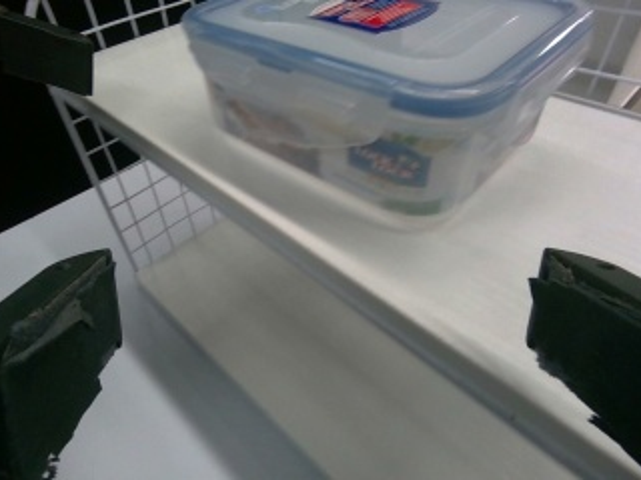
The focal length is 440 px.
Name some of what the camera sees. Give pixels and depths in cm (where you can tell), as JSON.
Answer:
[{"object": "shelf", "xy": [565, 191]}, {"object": "container", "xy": [393, 91], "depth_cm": 12.1}]

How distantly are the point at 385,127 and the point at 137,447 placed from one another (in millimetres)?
280

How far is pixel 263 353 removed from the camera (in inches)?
12.77

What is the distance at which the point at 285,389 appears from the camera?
30.4 cm

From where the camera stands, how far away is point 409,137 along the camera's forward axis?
12.6 centimetres

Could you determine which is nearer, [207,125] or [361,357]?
[207,125]

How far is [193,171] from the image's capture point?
0.553ft

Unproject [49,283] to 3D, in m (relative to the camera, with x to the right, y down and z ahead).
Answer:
(-0.046, 0.007, 0.070)

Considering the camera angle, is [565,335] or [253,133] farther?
[253,133]

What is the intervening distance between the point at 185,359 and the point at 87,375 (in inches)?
11.15

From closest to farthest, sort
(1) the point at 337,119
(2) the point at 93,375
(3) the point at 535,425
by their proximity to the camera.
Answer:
1. (2) the point at 93,375
2. (3) the point at 535,425
3. (1) the point at 337,119

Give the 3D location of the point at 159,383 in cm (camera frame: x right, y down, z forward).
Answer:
(-12.4, 11.0, 32.4)

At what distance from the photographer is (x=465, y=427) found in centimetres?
28.5

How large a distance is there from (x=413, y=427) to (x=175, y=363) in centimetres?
18.3

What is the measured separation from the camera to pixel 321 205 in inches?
6.33

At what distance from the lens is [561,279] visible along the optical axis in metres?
0.085

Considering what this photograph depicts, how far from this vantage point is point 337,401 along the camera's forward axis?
0.977 ft

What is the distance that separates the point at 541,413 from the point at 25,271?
0.461 metres
